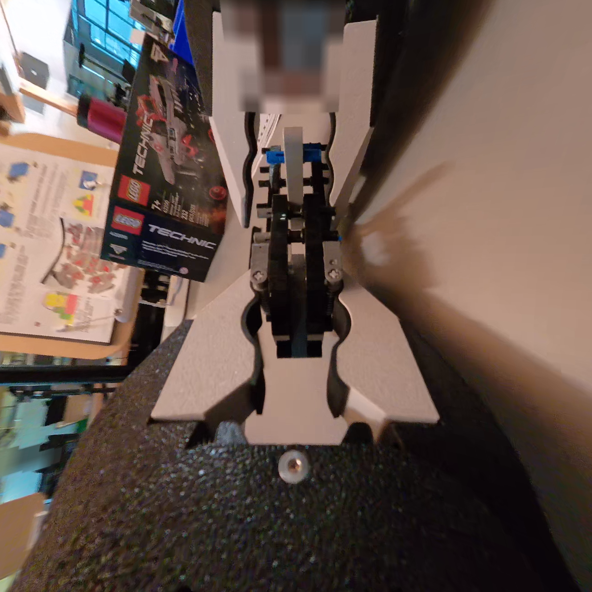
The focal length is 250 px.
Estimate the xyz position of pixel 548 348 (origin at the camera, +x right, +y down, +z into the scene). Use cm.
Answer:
(8.8, 1.9, 8.7)

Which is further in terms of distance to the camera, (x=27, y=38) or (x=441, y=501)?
(x=27, y=38)

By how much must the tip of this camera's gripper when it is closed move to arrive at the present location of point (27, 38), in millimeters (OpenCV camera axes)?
(-4723, -4518, 4218)

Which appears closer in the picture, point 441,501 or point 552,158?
point 441,501

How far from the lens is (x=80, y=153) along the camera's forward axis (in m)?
0.406

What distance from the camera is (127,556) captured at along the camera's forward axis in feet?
0.129

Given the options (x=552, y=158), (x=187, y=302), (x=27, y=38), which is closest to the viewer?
(x=552, y=158)

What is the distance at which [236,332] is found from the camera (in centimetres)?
8.9

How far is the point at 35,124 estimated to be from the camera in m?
4.979

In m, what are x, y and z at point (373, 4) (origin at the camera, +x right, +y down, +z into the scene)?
(0.035, -0.130, 0.111)

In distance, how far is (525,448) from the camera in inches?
3.44

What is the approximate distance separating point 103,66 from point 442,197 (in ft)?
24.895

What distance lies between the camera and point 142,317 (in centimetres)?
168.9

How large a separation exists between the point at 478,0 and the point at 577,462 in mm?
209

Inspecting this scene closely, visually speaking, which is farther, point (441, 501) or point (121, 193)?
point (121, 193)

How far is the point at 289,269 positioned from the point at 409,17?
0.624 ft

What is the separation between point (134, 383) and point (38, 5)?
792.0 centimetres

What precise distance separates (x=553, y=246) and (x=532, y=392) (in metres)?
0.053

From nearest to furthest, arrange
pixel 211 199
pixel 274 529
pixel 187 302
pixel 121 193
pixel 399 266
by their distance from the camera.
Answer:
1. pixel 274 529
2. pixel 399 266
3. pixel 121 193
4. pixel 211 199
5. pixel 187 302

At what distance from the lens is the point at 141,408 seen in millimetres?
64

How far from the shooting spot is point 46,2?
4333mm

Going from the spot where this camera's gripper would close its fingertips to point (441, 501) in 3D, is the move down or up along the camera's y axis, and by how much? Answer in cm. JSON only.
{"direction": "down", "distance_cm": 5.2}

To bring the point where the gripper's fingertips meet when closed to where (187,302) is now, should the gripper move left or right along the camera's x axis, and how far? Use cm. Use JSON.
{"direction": "left", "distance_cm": 21.0}

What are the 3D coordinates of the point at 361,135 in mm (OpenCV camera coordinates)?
(36, -87, 135)

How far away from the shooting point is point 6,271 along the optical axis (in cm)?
37.0

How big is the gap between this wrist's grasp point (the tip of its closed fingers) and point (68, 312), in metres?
0.415

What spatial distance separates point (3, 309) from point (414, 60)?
56.9 cm
